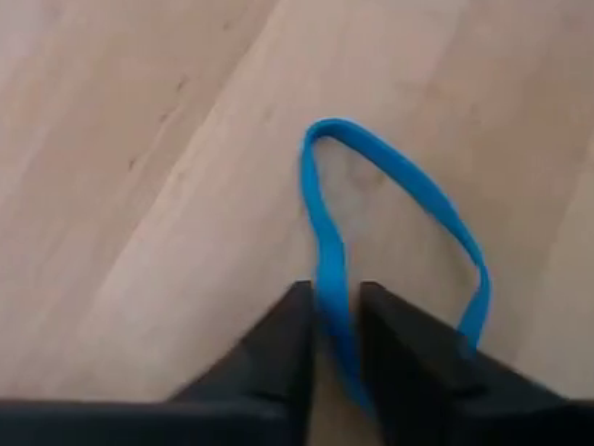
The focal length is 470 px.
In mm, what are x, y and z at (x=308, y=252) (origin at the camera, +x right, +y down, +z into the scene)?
(3, 7, 107)

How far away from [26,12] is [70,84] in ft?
0.07

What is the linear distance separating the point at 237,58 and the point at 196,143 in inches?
0.97

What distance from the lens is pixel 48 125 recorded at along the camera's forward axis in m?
0.11

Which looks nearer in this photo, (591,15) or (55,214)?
(55,214)

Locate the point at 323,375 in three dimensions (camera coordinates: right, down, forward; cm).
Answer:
(0.6, 3.3, 10.0)

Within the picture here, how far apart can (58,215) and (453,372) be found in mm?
87

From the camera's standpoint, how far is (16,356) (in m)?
0.10

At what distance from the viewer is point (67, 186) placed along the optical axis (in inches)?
4.14

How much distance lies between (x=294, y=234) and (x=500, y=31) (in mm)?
80

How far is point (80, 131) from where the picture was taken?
0.357 feet

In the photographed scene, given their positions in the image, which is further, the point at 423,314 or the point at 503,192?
the point at 503,192

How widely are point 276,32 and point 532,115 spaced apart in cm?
6.9

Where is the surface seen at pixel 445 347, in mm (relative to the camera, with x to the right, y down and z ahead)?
(23, 19, 72)

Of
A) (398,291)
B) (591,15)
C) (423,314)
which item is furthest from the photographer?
(591,15)

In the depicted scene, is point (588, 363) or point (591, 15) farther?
point (591, 15)

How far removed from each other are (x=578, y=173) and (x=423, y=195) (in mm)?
42

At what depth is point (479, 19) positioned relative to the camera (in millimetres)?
127

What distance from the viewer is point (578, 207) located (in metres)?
0.12

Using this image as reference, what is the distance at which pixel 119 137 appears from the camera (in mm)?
109

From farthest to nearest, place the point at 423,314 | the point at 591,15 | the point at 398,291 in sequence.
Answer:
the point at 591,15
the point at 398,291
the point at 423,314

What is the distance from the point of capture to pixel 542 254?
0.11 m

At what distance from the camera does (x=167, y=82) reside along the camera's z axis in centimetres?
11.4
